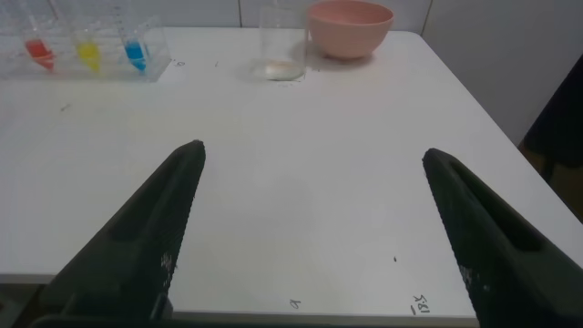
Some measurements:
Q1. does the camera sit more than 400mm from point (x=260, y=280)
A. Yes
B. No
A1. B

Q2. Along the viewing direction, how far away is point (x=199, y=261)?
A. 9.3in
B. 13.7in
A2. A

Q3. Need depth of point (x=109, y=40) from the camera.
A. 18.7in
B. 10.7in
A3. A

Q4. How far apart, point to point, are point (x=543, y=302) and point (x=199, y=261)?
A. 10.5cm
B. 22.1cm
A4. B

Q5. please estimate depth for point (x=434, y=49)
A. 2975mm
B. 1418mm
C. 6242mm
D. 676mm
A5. D

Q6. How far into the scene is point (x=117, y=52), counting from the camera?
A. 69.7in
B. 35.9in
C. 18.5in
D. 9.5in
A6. C

